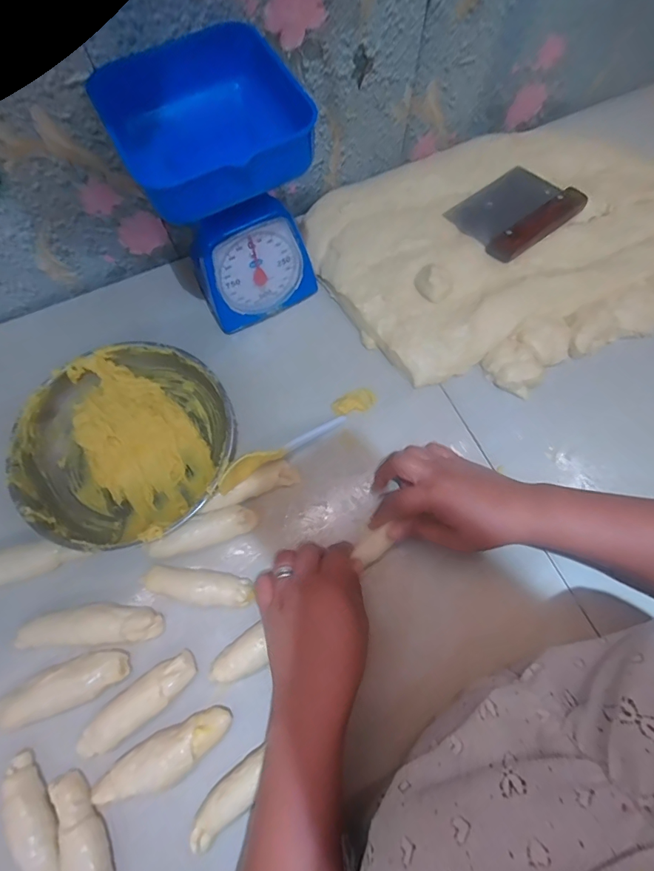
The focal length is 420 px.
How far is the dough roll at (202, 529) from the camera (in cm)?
39.3
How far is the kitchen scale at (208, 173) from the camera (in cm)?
42.0
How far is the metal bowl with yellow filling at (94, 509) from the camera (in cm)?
42.1
